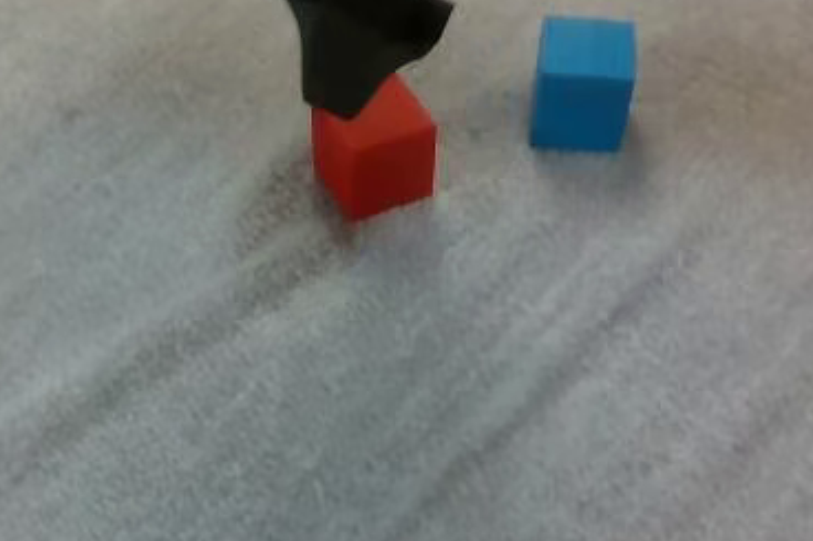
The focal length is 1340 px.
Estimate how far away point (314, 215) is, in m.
0.548
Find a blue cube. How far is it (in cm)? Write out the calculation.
Location: (586, 56)
Opposite edges: (579, 148), (590, 21)
Size in pixels = sqrt((590 - 579)^2 + (148 - 21)^2) = 127 px
True size: about 5.1 cm
Distance from the camera = focal length * true size / size in pixels = 1340 * 5.1 / 127 = 53.8 cm
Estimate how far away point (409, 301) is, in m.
0.518
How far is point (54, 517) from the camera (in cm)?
45.4
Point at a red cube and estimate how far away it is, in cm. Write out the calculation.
Location: (376, 160)
Opposite edges: (320, 176), (435, 125)
Size in pixels = sqrt((435 - 320)^2 + (176 - 125)^2) = 126 px
True size: about 5.2 cm
Distance from the camera = focal length * true size / size in pixels = 1340 * 5.2 / 126 = 55.3 cm
